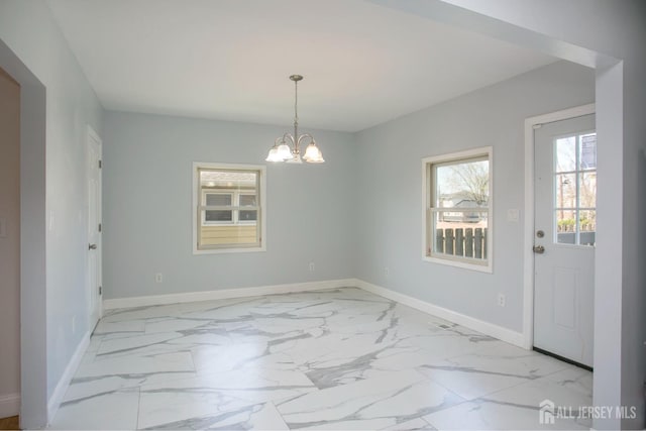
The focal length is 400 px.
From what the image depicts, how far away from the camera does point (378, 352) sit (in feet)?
11.6

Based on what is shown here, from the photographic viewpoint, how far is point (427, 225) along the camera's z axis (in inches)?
193

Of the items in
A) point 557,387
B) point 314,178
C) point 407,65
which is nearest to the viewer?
point 557,387

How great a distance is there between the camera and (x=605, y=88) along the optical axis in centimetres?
225

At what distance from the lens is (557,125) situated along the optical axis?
3.38 m

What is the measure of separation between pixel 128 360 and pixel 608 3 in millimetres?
4157

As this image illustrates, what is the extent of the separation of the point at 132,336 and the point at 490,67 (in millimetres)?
4198

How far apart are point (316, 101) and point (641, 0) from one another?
2990 millimetres

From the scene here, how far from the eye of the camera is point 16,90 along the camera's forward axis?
2.51m

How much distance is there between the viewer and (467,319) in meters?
4.27

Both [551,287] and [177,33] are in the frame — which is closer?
[177,33]

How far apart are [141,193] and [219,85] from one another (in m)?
2.02

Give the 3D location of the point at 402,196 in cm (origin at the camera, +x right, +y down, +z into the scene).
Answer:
(106, -26, 532)

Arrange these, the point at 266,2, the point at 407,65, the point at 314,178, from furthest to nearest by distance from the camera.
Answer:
the point at 314,178 > the point at 407,65 > the point at 266,2

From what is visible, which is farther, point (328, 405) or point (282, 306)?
point (282, 306)

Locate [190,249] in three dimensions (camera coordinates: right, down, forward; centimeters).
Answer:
(-181, 47, 543)

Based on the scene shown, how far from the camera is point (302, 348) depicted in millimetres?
3639

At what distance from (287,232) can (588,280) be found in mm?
3912

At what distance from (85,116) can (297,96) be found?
2.07m

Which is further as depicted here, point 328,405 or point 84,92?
point 84,92

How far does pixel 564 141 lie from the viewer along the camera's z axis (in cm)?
336

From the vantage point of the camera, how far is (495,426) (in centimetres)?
237

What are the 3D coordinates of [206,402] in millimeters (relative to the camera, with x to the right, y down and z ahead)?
(-776, 1242, 2650)
